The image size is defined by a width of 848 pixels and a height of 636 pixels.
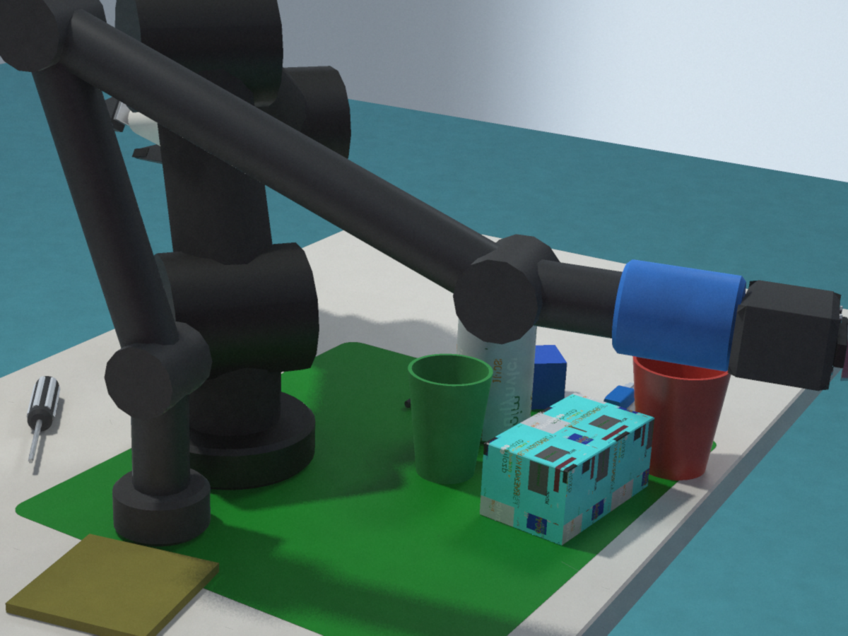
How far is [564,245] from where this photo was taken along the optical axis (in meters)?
4.639

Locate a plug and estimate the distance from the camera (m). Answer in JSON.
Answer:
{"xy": [621, 396], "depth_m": 1.347}

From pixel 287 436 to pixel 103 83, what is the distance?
33.3 centimetres

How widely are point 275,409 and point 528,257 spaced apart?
35.4 centimetres

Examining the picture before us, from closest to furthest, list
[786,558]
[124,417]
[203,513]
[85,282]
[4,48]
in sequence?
[4,48], [203,513], [124,417], [786,558], [85,282]

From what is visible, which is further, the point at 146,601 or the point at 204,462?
the point at 204,462

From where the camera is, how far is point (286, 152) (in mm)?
953

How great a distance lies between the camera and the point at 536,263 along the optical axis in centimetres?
92.1

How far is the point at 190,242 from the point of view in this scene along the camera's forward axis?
3.812ft

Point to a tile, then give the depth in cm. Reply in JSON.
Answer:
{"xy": [113, 588], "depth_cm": 101.5}

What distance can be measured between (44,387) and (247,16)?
0.369 metres

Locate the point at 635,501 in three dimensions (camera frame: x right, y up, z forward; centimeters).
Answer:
(16.6, -14.4, 118.4)

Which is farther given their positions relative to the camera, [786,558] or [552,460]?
[786,558]

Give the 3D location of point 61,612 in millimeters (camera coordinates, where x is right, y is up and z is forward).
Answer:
(-236, -192, 985)

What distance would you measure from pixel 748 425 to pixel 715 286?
18.70 inches

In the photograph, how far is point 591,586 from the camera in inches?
41.71

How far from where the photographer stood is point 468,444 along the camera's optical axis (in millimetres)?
1189

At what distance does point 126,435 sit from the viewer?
1.259 meters

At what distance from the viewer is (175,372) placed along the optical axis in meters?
1.043
